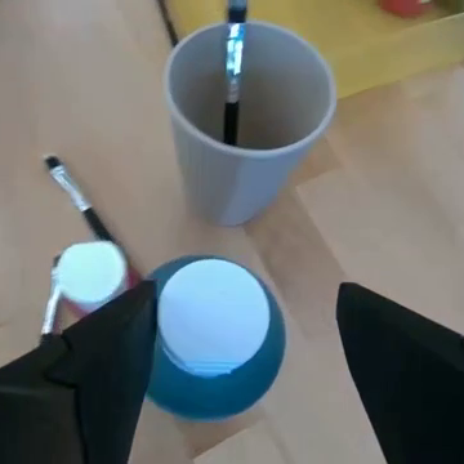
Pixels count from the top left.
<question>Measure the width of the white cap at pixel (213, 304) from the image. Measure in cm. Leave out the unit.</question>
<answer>2.6</answer>
